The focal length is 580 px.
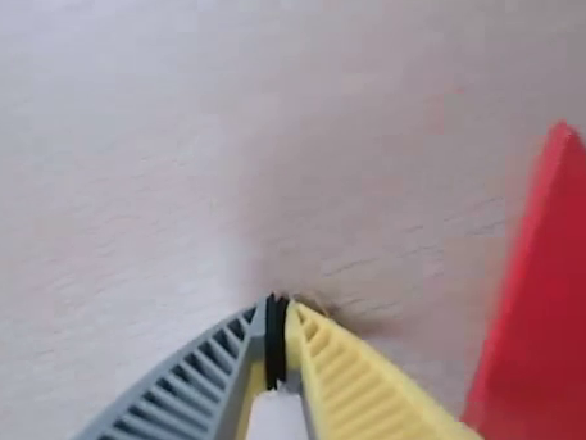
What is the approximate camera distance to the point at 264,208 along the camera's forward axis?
0.118m

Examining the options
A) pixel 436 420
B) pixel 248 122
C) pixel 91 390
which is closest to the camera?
pixel 436 420

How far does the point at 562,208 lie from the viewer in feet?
0.358

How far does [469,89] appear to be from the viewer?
0.106 metres

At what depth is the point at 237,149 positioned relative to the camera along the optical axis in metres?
0.116

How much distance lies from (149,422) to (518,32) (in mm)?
89

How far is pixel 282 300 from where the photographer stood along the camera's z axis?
4.91 inches

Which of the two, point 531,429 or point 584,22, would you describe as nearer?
point 584,22

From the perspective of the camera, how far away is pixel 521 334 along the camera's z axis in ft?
0.384

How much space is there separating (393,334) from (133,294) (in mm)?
56

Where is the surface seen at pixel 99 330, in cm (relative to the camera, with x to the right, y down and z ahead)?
(-4.3, 2.5, 13.1)

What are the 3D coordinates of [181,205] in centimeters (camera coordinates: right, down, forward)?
(-2.3, -0.3, 12.1)

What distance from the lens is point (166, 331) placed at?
0.129 meters

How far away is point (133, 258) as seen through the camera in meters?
0.125

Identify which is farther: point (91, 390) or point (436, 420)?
point (91, 390)

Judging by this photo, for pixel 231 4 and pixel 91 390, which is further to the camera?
pixel 91 390

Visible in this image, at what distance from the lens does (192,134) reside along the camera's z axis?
11.7cm

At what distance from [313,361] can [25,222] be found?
2.70 inches

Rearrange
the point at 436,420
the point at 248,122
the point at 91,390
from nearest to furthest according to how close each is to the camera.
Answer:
1. the point at 436,420
2. the point at 248,122
3. the point at 91,390

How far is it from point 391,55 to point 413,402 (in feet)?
0.200

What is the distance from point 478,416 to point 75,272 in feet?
0.304

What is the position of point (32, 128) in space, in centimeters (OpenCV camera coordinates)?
(-5.3, -1.8, 12.0)
